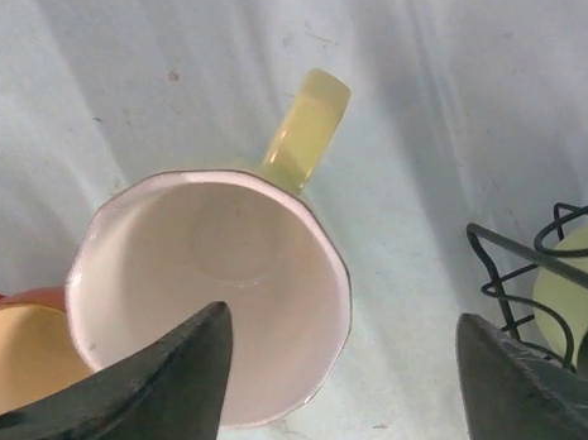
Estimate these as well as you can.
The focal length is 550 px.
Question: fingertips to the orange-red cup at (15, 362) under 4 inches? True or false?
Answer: false

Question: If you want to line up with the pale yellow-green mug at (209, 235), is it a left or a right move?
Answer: left

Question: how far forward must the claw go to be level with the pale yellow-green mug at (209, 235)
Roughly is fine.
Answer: 10 centimeters

